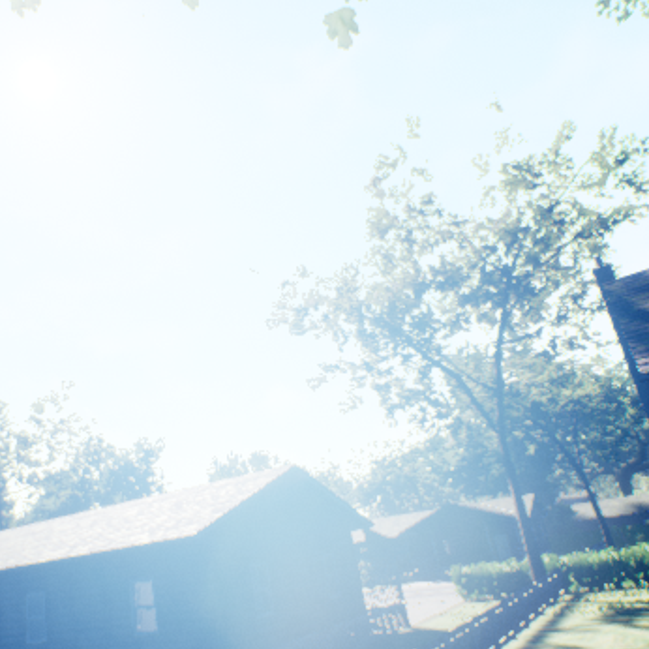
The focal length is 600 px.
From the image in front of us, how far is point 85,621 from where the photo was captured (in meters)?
17.6

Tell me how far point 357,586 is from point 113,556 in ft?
35.0

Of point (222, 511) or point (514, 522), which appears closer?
point (222, 511)

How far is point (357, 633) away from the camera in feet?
76.0

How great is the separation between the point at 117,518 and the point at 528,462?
70.7m

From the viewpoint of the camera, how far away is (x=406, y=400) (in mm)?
35705

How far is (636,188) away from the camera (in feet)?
109

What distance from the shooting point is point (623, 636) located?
65.7 ft

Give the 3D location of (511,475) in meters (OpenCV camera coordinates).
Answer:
(9.35, 8.11, 33.48)

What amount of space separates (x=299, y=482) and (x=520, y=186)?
59.6 ft

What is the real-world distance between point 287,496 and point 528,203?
18380 mm

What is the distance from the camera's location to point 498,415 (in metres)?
34.2

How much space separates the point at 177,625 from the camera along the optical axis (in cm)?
1619

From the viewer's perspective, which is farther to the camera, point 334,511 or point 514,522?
point 514,522

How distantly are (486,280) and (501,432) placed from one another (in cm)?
844

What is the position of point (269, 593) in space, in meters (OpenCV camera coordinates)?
(-1.88, 8.59, 18.53)

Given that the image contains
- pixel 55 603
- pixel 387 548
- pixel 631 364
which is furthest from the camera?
pixel 387 548

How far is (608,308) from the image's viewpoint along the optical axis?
24.1 m

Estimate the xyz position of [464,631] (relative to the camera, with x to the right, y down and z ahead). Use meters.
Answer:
(3.63, 8.46, 16.92)

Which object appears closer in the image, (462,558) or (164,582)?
(164,582)

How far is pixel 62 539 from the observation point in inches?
787

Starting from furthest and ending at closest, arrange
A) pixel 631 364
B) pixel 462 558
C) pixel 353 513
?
pixel 462 558, pixel 353 513, pixel 631 364

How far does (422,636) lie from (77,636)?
13582 mm
